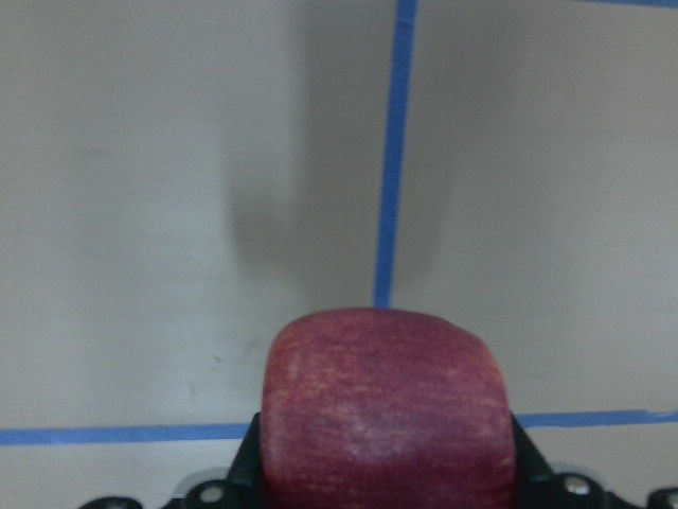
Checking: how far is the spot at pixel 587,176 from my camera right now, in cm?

26.9 cm

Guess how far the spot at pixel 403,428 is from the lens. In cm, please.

12.5 cm

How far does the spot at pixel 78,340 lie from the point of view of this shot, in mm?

251 mm

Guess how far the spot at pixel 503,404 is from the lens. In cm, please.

13.7 cm

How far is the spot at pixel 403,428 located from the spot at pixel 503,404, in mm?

32 mm

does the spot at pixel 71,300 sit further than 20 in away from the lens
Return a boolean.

false

